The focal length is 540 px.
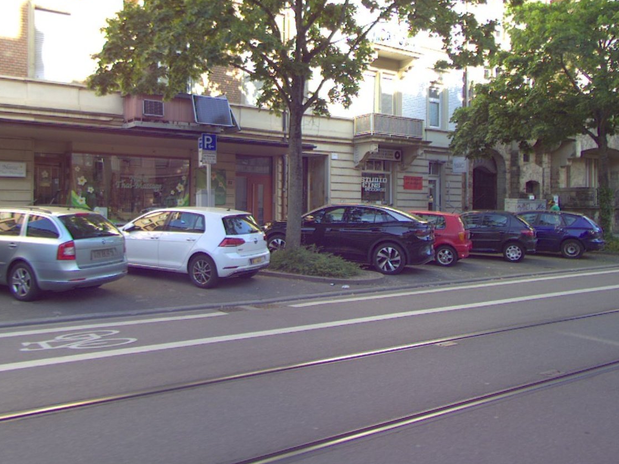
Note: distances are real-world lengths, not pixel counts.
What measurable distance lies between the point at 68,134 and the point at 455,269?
445 inches

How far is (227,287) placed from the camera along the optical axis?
10.2 metres

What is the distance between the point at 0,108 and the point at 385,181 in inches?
640

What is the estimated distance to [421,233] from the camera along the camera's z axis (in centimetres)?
1327

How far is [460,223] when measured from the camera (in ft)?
50.3

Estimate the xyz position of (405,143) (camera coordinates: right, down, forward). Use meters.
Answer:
(4.04, -3.71, 24.21)

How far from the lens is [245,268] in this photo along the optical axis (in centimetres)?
1164

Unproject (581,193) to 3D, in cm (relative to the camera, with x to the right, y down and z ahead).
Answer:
(1409, -202, 3097)

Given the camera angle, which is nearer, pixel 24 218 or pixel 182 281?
pixel 24 218

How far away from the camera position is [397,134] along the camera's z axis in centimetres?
2318

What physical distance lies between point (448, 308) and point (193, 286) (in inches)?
175

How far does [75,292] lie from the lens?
8.90 meters

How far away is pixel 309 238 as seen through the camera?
13.8 meters

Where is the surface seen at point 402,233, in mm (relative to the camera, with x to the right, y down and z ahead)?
(2130, 21, 13227)

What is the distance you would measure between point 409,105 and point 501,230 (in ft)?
31.9

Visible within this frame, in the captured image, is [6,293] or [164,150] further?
[164,150]

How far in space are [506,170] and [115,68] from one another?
78.7 ft

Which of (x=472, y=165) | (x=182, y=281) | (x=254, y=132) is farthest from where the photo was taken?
(x=472, y=165)

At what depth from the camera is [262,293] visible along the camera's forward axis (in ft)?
32.4

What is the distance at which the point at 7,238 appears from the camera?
8404 mm

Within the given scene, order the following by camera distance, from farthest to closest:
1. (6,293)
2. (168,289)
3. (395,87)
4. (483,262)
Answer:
(395,87)
(483,262)
(168,289)
(6,293)

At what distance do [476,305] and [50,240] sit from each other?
675 centimetres
